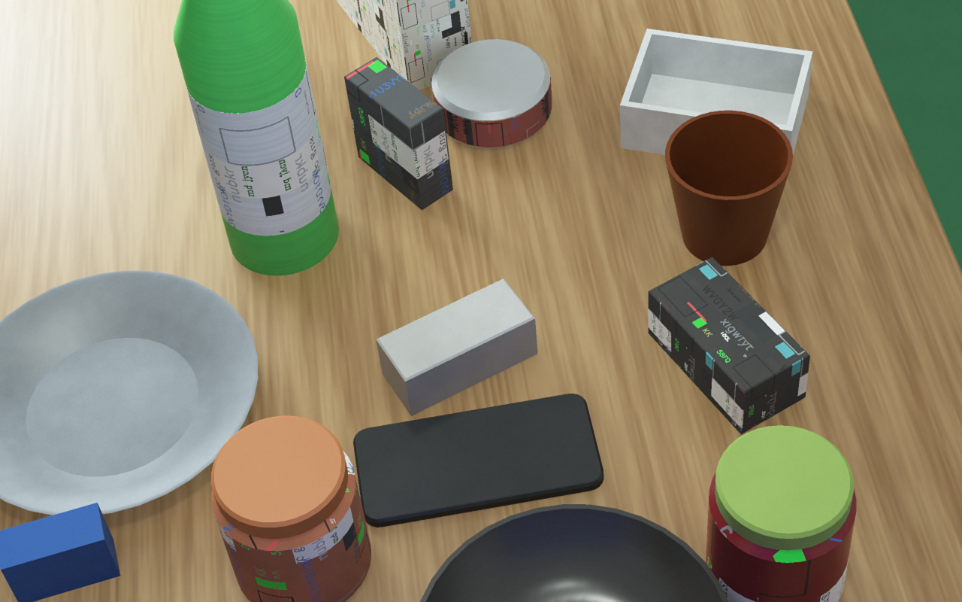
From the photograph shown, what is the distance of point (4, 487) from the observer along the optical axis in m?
1.036

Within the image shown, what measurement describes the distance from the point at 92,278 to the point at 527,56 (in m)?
0.345

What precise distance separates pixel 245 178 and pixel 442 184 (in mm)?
157

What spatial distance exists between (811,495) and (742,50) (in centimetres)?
42.3

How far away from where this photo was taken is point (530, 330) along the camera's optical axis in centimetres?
107.7

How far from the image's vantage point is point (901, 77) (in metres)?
2.109

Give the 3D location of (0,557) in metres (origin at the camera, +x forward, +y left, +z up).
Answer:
(0.981, 0.275, -0.147)

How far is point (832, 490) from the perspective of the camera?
89.8 cm

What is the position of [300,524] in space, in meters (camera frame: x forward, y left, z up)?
(0.916, 0.097, -0.119)

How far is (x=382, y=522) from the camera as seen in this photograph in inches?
40.04

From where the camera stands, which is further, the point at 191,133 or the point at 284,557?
the point at 191,133

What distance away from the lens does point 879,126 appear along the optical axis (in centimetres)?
120.9

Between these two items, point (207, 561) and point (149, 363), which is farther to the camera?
point (149, 363)

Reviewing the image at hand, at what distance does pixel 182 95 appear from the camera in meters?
1.285

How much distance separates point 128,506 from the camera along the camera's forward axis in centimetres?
101.7

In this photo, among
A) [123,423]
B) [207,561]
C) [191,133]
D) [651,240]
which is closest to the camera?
[207,561]

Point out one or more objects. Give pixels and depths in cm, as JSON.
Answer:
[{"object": "box", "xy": [727, 345], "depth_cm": 103.8}]

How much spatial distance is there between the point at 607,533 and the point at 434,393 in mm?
155
